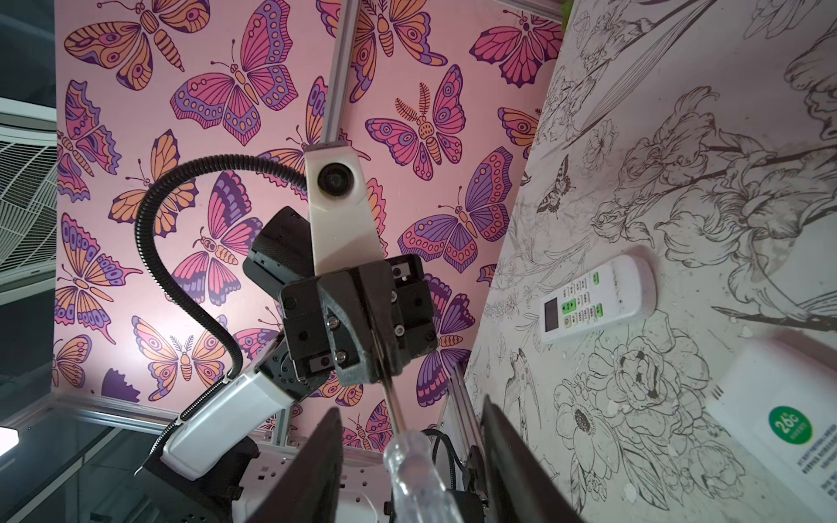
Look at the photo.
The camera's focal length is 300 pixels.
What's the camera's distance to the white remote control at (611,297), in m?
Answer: 0.27 metres
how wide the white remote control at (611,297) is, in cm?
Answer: 5 centimetres
